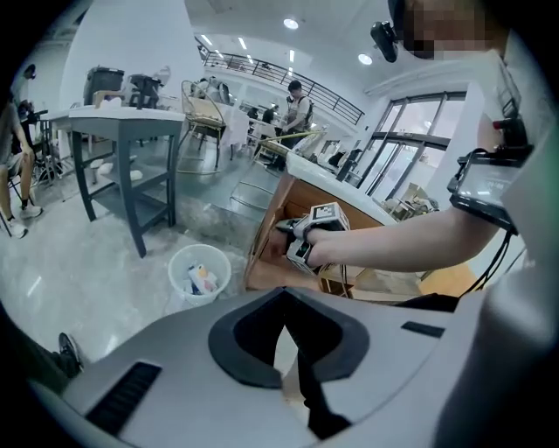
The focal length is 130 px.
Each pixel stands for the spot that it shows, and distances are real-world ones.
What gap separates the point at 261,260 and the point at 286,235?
0.236 metres

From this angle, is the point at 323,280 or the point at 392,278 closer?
the point at 323,280

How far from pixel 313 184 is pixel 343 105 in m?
6.546

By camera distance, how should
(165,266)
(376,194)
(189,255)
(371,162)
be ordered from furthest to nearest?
(371,162)
(376,194)
(165,266)
(189,255)

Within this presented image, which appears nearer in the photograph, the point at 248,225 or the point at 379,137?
the point at 248,225

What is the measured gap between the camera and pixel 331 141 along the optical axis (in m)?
5.023

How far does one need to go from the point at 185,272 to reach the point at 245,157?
2152mm

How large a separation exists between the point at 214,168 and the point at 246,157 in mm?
1020

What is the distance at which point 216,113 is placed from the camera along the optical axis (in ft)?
2.772

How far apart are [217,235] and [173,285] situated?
0.568 m

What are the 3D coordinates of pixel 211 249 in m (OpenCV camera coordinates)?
(-0.356, 0.142, 0.627)

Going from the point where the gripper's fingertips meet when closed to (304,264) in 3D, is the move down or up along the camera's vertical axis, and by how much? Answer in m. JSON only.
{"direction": "down", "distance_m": 0.036}

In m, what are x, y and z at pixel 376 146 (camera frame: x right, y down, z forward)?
(3.439, -2.744, 3.813)

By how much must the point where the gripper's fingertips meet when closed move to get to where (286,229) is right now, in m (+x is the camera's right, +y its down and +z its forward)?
(0.007, -0.034, 0.229)

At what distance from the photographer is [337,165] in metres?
4.747

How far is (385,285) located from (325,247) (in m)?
1.455

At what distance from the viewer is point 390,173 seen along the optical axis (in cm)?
308.2

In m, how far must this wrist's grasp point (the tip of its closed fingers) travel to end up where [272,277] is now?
0.739

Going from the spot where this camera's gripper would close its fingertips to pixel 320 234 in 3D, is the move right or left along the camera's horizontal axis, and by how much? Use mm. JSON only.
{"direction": "right", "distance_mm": 73}

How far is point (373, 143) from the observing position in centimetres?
396.3

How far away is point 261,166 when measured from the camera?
2098 millimetres

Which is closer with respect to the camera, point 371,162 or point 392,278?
point 392,278

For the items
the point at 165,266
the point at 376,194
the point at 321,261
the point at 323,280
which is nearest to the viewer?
the point at 321,261

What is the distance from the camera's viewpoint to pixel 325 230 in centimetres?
27.4

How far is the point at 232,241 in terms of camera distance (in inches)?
38.30

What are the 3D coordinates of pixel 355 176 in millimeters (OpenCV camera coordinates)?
(2718, -1688, 4369)

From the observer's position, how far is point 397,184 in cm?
278.6
